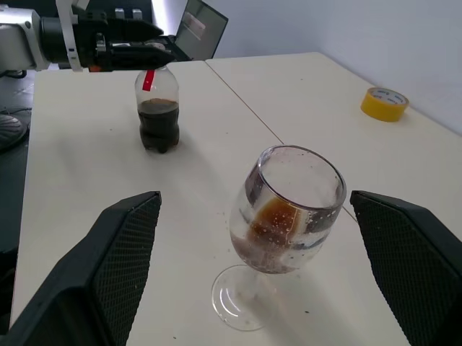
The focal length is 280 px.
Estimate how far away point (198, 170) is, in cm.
41.8
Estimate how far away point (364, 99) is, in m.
0.595
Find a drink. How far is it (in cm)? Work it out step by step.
Pixel: (159, 130)
Edge pixels: (140, 125), (177, 125)
Size in pixels = 177 - 140 = 37 px
True size ≈ 5.4 cm
Distance from the camera = focal length × true size / size in pixels = 280 × 5.4 / 37 = 40.9 cm
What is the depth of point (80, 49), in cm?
30.5
